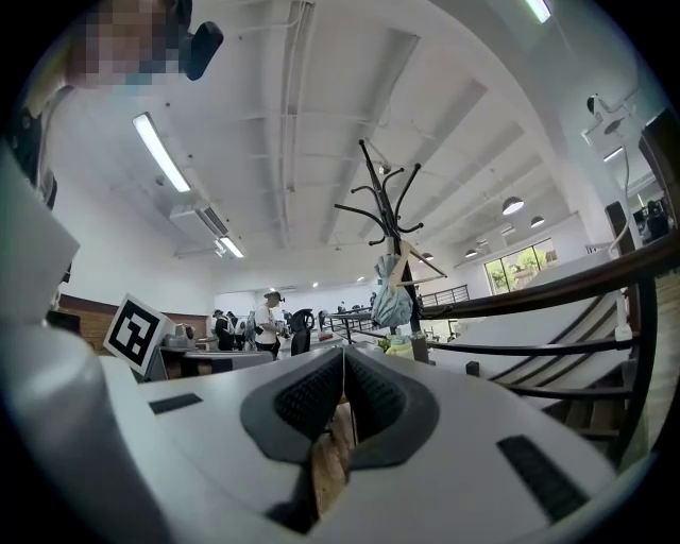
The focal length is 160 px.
pixel (239, 184) range from camera ... 2.31 meters
farthest of pixel (420, 368) and pixel (335, 301) ... pixel (335, 301)
estimated depth of pixel (320, 265) ... 5.08 meters
pixel (435, 163) observed depth ... 2.65 meters
distance from pixel (335, 301) to pixel (239, 184) ... 3.97 meters
pixel (282, 276) depth (from camera) ... 4.70 meters
straight-line distance pixel (357, 272) to pixel (420, 368) ... 5.21 meters
pixel (357, 272) distance to camera ... 5.27 meters
